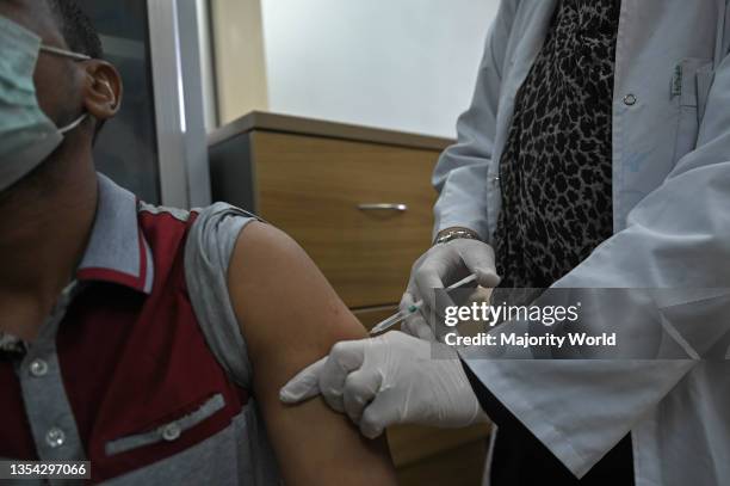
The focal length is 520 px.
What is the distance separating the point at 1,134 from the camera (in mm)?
570

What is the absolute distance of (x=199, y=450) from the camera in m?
0.60

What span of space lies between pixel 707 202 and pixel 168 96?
3.93 ft

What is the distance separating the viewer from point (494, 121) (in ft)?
3.67

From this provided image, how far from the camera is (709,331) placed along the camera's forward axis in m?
0.62

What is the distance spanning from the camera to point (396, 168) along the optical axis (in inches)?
60.2

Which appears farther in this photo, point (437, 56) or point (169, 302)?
point (437, 56)

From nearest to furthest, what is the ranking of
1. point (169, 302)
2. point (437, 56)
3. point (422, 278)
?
point (169, 302), point (422, 278), point (437, 56)

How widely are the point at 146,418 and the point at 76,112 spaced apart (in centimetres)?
38

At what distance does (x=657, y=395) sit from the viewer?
1.99ft

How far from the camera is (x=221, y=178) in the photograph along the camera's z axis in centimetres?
143

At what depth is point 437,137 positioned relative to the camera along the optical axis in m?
1.61

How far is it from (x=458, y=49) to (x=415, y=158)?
1.37m

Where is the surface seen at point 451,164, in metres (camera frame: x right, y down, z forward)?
(0.19, -0.18, 1.16)

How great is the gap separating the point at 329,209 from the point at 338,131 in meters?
0.21

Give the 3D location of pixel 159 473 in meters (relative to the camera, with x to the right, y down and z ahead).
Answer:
(-0.23, 0.26, 0.58)

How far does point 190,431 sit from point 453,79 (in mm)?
2418

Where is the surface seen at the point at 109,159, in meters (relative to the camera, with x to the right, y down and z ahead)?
(-0.65, -0.21, 1.32)

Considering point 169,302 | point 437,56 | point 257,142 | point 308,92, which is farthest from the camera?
point 437,56

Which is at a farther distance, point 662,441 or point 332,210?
point 332,210

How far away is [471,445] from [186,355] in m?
1.30

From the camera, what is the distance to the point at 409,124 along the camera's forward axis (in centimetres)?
248
